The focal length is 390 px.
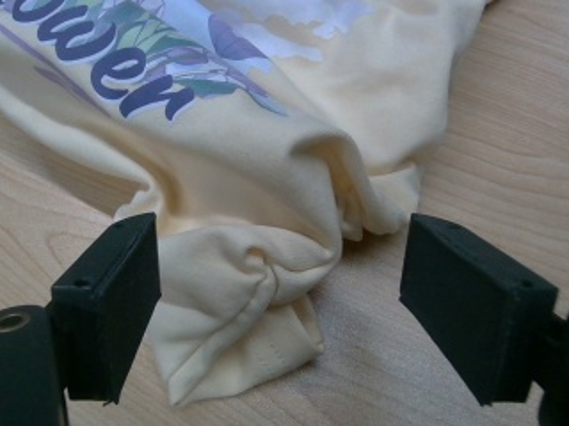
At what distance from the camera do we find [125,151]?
131mm

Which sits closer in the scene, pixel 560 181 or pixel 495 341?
pixel 495 341

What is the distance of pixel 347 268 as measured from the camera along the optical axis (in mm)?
150

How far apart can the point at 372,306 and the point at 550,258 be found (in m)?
0.070

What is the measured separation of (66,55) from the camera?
0.410ft

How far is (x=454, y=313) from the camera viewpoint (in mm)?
82

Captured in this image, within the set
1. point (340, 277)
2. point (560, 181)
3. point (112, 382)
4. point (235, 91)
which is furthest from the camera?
point (560, 181)

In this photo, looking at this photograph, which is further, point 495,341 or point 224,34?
point 224,34

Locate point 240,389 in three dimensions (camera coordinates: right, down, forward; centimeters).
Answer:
(-1.5, 5.8, 12.6)

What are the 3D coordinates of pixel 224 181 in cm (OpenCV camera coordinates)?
(-1.8, -0.9, 11.5)

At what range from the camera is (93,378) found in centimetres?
6.3

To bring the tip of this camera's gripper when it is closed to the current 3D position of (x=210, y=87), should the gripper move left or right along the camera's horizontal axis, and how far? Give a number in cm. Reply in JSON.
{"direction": "left", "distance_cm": 2.0}

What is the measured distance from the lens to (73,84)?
12.5 cm

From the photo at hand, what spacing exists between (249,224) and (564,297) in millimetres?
116

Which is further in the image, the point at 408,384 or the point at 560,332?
the point at 408,384

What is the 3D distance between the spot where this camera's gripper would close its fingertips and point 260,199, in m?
0.012

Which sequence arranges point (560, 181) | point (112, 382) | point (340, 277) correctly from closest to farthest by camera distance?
point (112, 382), point (340, 277), point (560, 181)

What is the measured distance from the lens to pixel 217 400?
127 millimetres

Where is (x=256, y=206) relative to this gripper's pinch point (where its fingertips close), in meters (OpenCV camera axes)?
(-0.007, -0.008, 0.004)

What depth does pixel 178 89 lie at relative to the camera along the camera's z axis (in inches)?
4.42

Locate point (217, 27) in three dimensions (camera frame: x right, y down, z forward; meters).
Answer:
(-0.029, -0.079, 0.162)

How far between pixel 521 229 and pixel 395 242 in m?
0.049

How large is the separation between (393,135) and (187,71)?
0.079 m

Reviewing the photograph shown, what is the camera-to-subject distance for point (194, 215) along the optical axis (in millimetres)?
124

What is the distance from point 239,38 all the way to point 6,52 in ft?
0.297

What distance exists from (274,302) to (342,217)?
3.7 centimetres

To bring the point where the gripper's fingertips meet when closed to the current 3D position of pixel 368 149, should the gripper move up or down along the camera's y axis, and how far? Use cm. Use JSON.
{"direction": "up", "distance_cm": 3.0}
